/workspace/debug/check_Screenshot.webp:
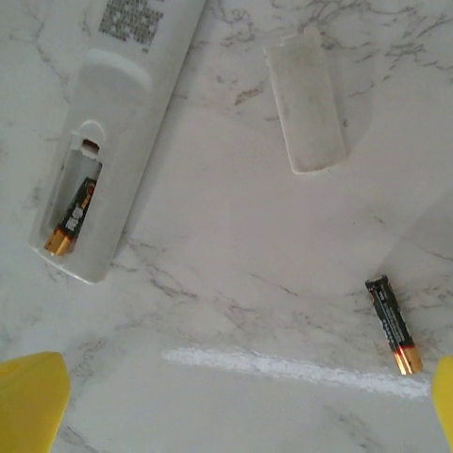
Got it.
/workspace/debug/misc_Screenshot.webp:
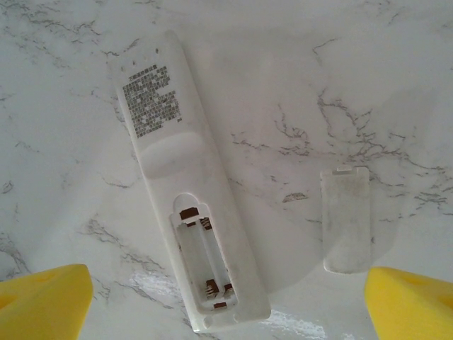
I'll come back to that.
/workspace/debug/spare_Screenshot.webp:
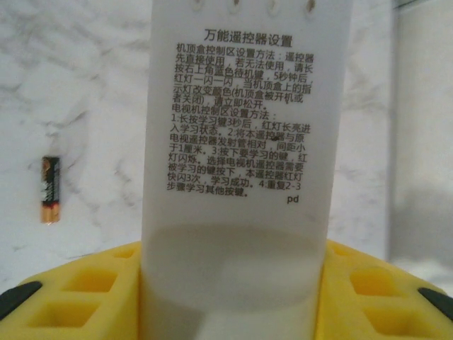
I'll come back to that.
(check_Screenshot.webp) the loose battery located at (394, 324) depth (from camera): 6.2 inches
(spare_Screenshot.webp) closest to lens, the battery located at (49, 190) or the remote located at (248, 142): the remote
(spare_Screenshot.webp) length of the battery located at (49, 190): 1.7 inches
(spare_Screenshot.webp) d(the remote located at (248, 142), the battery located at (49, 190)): 6.6 inches
